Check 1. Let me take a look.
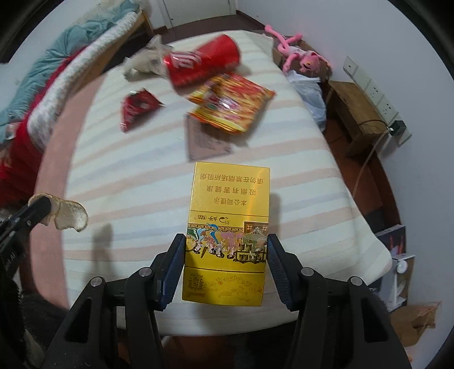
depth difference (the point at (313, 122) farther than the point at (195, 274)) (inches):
3
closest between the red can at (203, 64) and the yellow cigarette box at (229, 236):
yellow cigarette box
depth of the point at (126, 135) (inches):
8
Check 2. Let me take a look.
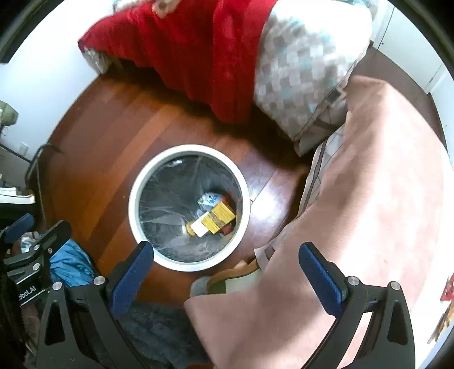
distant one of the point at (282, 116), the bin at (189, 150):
point at (282, 116)
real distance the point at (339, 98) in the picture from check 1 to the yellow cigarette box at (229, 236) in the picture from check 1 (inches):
28
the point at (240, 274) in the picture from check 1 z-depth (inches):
4
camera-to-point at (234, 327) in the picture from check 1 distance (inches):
5
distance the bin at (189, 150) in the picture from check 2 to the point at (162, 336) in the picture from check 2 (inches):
15
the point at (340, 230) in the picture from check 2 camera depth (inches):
6
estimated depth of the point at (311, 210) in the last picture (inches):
10
